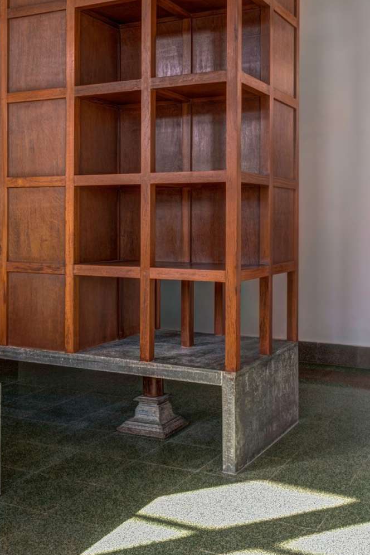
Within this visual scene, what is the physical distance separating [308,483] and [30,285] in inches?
63.1

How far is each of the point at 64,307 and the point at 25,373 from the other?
152 cm

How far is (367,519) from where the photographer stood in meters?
2.53

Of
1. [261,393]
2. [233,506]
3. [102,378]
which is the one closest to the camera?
[233,506]

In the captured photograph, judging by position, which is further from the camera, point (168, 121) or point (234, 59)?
point (168, 121)

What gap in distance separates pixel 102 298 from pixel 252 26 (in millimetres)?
1584

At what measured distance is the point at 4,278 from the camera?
11.4ft

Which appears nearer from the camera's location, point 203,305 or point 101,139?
point 101,139

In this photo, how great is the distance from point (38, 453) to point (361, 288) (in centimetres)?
259

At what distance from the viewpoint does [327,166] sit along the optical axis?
15.8 feet

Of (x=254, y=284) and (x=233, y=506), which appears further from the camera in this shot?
(x=254, y=284)

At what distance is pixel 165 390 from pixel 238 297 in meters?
1.36

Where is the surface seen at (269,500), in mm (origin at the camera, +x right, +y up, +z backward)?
(320, -838, -2691)

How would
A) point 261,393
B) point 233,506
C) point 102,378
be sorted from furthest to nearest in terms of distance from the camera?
1. point 102,378
2. point 261,393
3. point 233,506

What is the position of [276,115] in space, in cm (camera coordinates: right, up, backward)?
(45, 79, -329)

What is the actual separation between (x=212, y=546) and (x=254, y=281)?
298cm

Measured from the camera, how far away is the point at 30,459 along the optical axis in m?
3.11

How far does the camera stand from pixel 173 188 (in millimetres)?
3676

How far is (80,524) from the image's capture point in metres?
2.48

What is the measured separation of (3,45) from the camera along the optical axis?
3370 millimetres

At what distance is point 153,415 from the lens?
11.4ft

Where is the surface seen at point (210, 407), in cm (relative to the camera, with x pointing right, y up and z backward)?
(15, -72, -395)

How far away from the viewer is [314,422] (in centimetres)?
365
